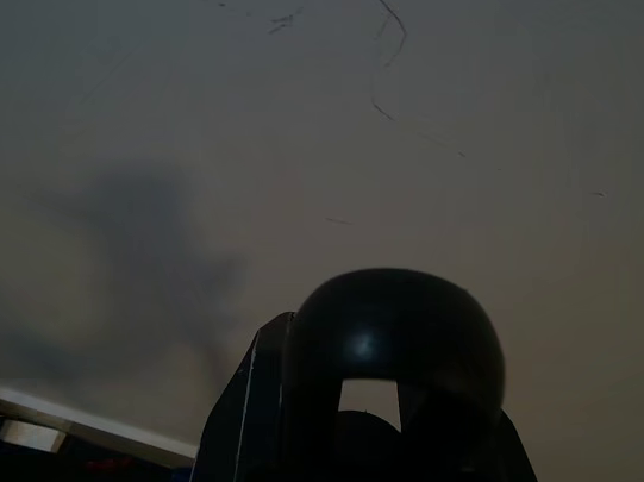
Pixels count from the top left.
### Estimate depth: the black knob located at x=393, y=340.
6.2 cm

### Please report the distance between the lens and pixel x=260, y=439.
6.9 cm

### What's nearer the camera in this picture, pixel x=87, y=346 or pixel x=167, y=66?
pixel x=167, y=66

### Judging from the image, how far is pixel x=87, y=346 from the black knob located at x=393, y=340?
52.3 cm

